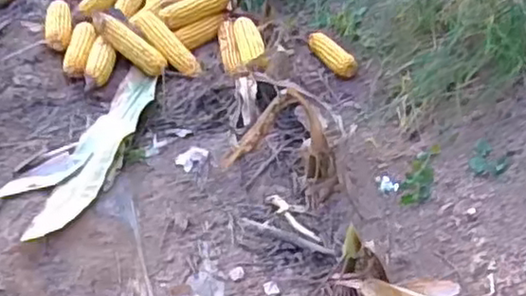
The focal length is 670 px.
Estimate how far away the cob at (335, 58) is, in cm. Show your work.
Opposite edges: (308, 34), (355, 75)
Real span: about 14.9 cm
Span in the image = sqrt((355 - 308)^2 + (75 - 34)^2) = 62 px
Distance from the camera = focal length * real span / span in the image = 670 * 14.9 / 62 = 161.0 cm
